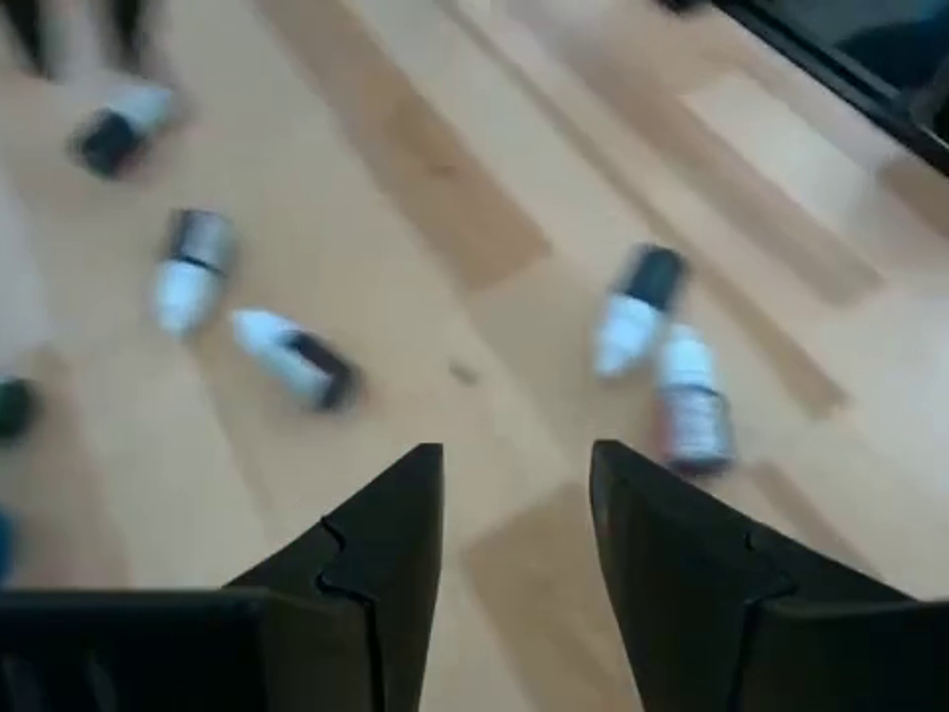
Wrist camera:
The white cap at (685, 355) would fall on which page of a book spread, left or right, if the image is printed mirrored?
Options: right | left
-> left
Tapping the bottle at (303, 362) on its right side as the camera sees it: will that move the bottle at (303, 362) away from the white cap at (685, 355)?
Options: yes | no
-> yes
